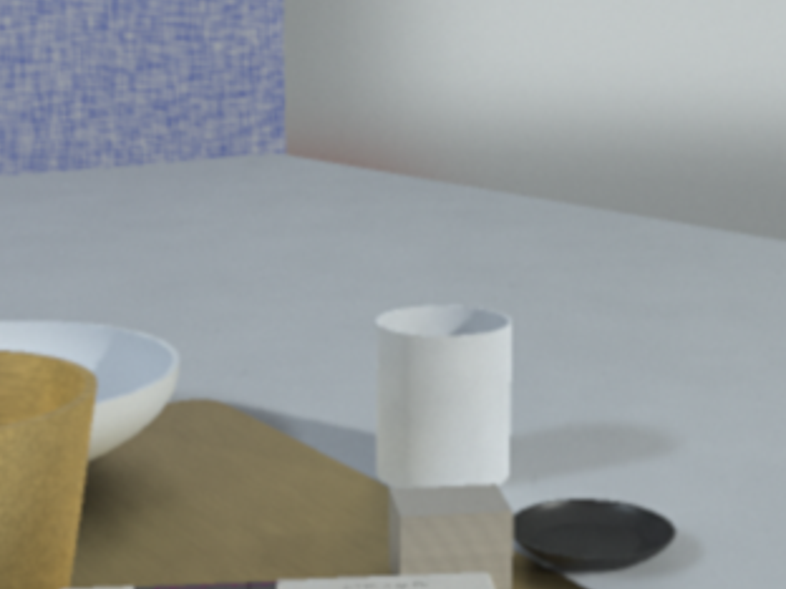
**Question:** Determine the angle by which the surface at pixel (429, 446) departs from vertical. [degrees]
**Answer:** 0 deg

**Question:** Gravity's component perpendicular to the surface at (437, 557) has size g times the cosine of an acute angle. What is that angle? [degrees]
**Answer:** 90 deg

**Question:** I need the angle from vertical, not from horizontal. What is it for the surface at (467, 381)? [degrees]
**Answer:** 0 deg

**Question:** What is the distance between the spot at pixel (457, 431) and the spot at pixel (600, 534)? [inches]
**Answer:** 2.7 in

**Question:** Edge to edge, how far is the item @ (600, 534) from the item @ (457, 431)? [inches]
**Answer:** 1.6 in

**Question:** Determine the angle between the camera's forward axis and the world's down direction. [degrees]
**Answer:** 78 deg

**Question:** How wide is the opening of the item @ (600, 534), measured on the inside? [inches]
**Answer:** 2.1 in

